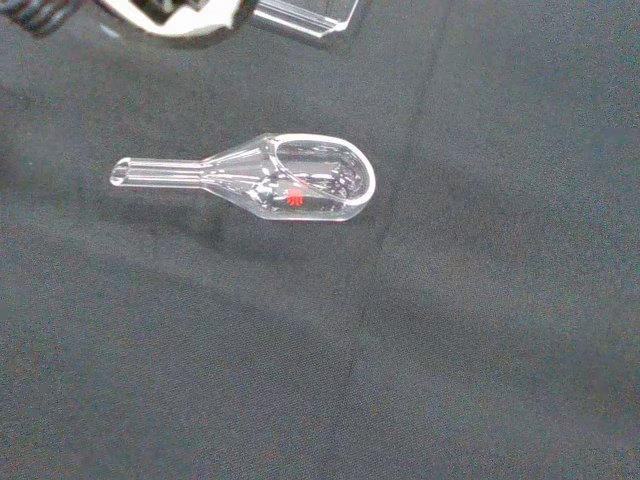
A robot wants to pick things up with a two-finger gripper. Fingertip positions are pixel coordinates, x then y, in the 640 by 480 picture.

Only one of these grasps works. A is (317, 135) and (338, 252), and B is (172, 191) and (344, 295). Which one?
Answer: A

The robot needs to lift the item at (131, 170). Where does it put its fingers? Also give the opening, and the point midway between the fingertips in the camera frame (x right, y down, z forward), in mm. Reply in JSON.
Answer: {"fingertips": [[220, 140], [382, 234]], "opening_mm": 82, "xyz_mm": [-10, -23, 263]}

